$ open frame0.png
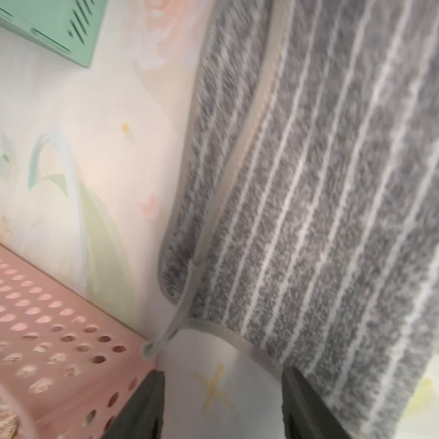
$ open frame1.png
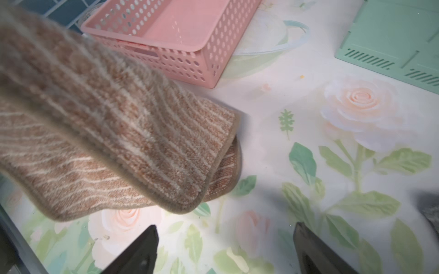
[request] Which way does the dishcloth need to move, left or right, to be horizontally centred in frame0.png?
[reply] left
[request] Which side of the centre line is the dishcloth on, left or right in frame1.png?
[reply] left
